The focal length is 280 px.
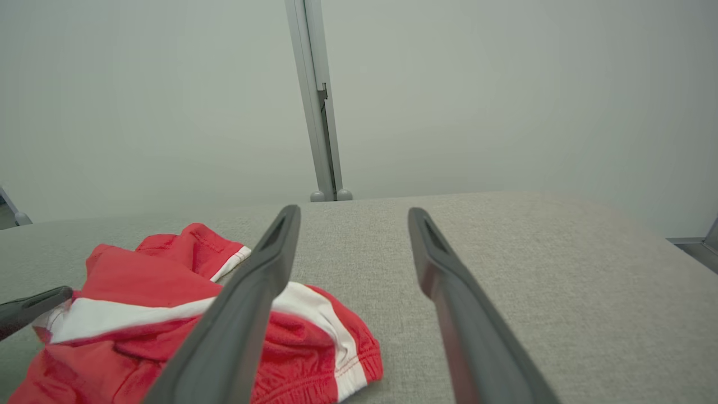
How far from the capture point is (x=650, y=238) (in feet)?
0.896

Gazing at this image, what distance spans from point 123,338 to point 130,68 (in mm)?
658

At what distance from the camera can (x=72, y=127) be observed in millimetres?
648

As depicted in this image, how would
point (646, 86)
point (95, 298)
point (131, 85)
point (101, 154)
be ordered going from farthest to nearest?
point (101, 154) → point (131, 85) → point (646, 86) → point (95, 298)

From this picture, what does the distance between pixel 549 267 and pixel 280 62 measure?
0.573 metres

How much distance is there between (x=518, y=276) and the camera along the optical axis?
23.9cm

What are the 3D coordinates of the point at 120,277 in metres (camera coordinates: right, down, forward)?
(-0.191, 0.064, 0.215)

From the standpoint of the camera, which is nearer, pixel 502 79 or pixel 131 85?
pixel 502 79

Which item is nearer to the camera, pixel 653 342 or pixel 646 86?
pixel 653 342

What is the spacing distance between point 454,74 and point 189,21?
21.27 inches

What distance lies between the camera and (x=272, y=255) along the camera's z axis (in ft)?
0.265

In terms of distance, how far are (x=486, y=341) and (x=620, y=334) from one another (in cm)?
20.8

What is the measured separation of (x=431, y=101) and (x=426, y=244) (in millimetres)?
553

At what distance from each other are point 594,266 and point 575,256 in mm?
17

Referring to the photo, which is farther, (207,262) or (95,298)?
(207,262)

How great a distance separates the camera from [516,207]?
34.5 cm

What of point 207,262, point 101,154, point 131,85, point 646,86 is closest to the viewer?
point 207,262

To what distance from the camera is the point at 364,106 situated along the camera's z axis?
0.590 metres

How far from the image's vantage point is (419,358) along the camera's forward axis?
7.23 inches

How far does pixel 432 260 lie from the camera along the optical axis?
81 millimetres

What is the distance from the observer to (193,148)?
0.659 metres

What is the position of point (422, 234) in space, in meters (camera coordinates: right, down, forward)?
(0.021, 0.012, 0.090)

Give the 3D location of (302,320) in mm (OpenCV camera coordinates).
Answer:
(-35, 78, 175)
